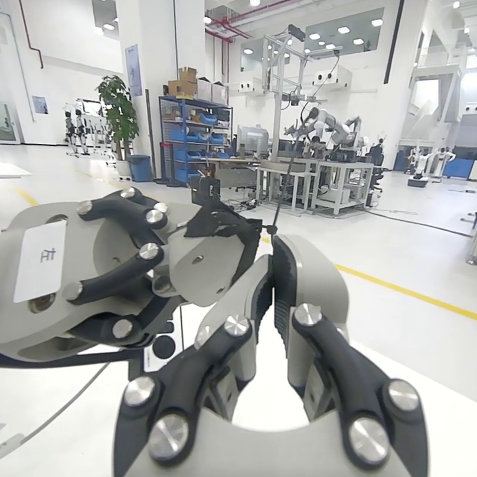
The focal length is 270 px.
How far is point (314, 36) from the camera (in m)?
5.96
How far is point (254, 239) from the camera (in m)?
0.14
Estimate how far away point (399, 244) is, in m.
3.03
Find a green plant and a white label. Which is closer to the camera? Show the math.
Green plant: at (113, 91), depth ≈ 446.1 cm
White label: at (42, 251), depth ≈ 12.0 cm
Compare the depths: 12.0 < 446.1
Answer: white label
